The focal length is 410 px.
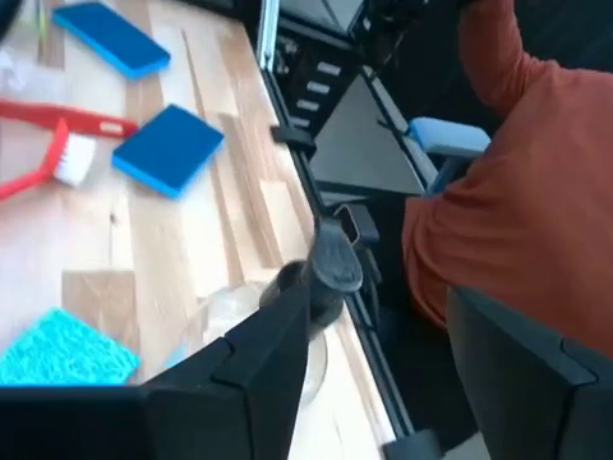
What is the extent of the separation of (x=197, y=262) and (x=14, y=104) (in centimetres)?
19.1

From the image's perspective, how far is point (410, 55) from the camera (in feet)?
8.214

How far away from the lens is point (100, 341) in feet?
0.911

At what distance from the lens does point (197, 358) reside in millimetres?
68

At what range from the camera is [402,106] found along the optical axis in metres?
2.582

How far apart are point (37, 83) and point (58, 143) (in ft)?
0.374

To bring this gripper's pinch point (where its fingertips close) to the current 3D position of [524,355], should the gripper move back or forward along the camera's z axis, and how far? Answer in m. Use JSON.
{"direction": "back", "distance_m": 0.042}

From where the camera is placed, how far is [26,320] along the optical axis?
0.904ft

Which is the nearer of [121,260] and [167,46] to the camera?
[121,260]

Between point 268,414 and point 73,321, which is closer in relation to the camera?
point 268,414

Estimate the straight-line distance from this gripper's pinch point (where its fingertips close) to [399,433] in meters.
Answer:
0.283

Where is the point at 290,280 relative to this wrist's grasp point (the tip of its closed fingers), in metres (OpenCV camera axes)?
(-0.026, 0.000, 0.058)

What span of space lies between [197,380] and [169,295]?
28.4cm

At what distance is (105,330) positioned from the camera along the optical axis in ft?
0.959

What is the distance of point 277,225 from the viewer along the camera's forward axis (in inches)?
16.75

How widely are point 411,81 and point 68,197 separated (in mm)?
2480

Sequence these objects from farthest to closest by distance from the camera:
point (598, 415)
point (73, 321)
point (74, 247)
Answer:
point (74, 247) → point (73, 321) → point (598, 415)

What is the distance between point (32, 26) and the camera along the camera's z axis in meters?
0.437

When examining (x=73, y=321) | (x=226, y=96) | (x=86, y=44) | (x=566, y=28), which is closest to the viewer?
(x=73, y=321)

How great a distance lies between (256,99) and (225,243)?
240mm

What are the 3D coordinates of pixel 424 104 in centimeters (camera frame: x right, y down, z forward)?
(71.0, -75.2, 242.3)

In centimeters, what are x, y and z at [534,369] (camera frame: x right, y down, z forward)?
(3.7, 2.3, 6.3)

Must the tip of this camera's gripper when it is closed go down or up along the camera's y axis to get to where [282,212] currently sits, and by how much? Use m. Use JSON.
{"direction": "up", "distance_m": 0.038}

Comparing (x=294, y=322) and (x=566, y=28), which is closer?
(x=294, y=322)

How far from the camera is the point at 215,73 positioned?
0.537 metres

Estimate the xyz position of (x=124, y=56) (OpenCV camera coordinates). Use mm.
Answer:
(-193, -185, 460)

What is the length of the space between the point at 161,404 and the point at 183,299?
12.13 inches
